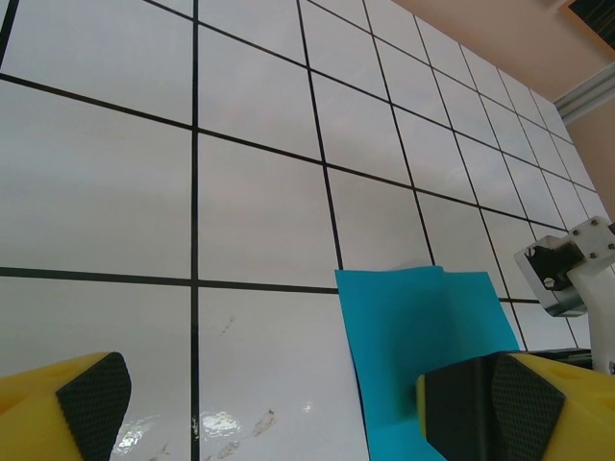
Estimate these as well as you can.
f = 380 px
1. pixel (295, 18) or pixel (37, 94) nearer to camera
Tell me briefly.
It's pixel (37, 94).
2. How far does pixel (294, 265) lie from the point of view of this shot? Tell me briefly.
Its depth is about 0.236 m.
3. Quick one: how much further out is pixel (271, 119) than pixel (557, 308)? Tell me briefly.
I'd say 0.076 m.
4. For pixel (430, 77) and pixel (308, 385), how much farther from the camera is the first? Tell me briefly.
It's 0.252 m deeper.
